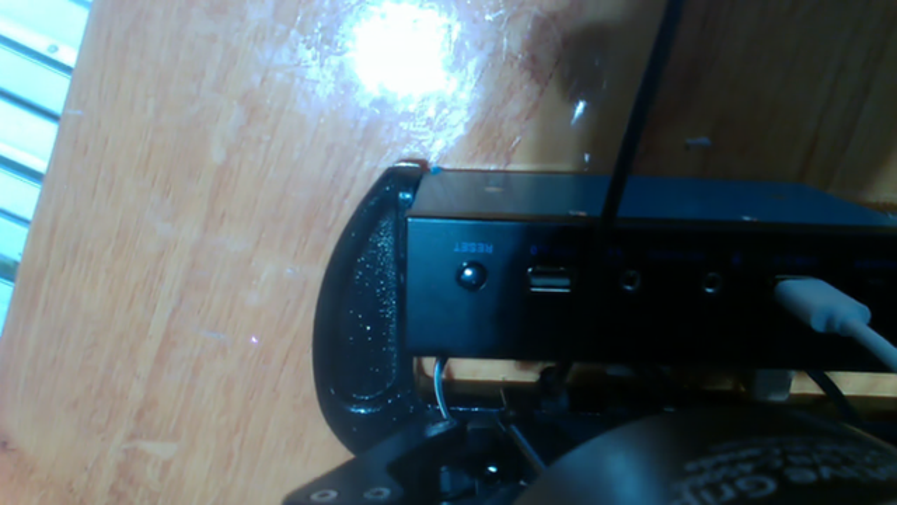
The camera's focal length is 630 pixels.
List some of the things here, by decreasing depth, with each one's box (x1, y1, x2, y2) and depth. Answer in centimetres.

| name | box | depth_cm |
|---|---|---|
| black cable | [433, 356, 451, 421] | 25.8 |
| black cable | [806, 370, 862, 426] | 24.8 |
| white USB cable | [774, 278, 897, 372] | 15.8 |

